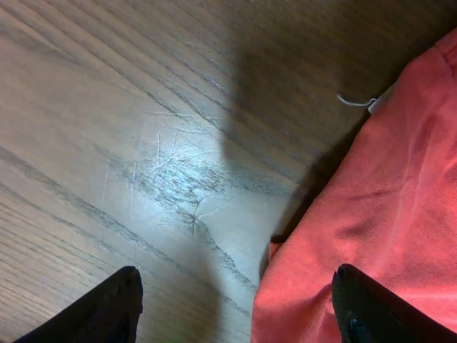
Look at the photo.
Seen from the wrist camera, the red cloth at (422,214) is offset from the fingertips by 95 millimetres to the right.
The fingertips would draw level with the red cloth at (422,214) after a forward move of 60 millimetres.
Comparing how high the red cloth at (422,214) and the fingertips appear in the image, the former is higher.
